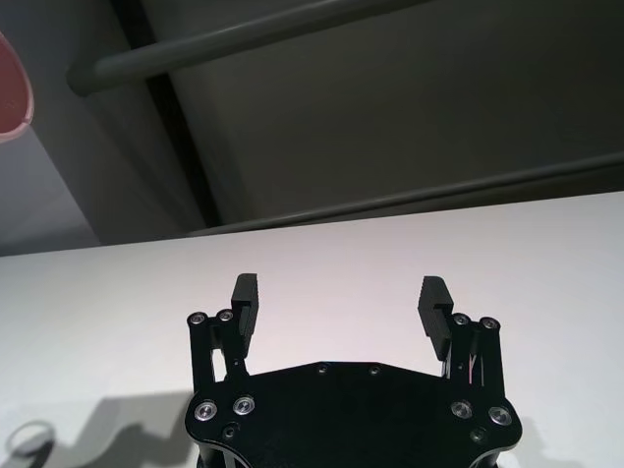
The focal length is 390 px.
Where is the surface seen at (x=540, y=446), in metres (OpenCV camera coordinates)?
(0.122, 0.113, 0.202)

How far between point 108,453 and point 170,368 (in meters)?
0.074

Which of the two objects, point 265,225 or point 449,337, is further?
point 265,225

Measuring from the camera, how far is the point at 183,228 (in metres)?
0.967

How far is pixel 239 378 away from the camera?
11.3cm

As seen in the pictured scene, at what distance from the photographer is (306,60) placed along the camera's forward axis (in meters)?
0.827

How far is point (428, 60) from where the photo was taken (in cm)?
80.5

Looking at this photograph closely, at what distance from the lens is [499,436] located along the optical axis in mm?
99

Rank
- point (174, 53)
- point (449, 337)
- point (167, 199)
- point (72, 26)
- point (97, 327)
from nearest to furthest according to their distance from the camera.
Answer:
point (449, 337), point (97, 327), point (174, 53), point (72, 26), point (167, 199)

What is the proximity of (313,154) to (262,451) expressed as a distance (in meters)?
0.873

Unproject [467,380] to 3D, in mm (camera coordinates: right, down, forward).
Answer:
(51, 48, 126)

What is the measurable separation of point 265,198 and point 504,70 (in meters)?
0.612

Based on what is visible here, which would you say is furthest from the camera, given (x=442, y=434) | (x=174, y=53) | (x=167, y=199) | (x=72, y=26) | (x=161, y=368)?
(x=167, y=199)

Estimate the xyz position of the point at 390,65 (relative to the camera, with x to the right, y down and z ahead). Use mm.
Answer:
(166, -355, 816)

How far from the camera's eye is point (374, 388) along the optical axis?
0.355 ft

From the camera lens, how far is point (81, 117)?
0.681 m

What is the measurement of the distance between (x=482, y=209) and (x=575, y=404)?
24.0 cm

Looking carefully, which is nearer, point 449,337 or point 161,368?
point 449,337

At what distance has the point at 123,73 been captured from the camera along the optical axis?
2.159 ft

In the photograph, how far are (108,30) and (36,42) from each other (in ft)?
0.735

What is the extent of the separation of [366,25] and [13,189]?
0.712 metres

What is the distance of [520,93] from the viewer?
0.822m

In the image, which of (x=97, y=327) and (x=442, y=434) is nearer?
(x=442, y=434)
